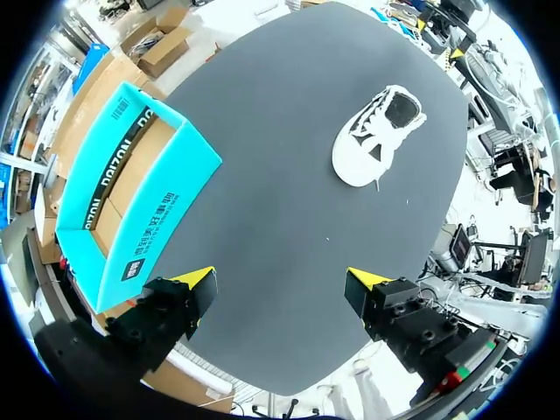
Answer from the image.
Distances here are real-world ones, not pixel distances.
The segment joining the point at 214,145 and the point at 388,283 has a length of 0.331 m.
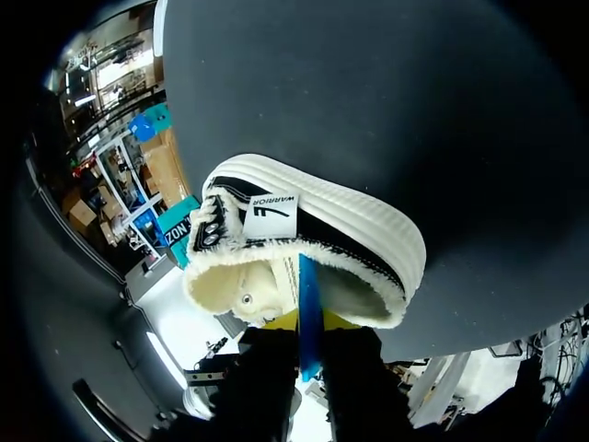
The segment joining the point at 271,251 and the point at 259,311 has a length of 0.087 m.
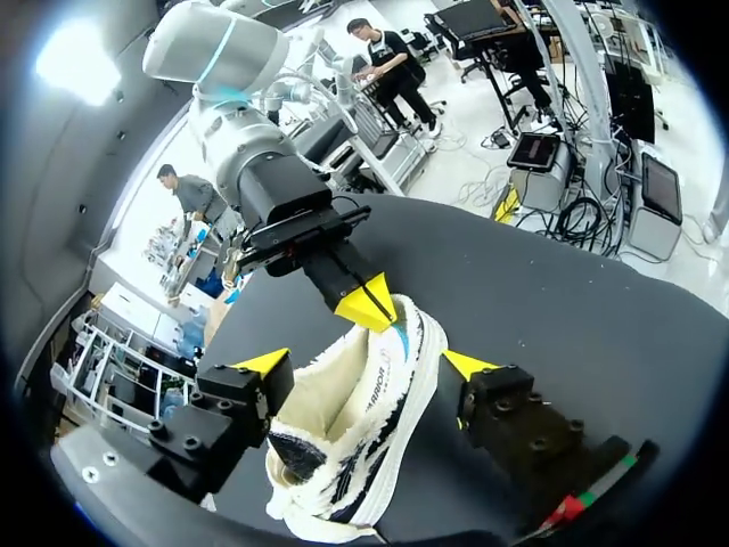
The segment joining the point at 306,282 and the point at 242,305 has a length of 0.268 m.
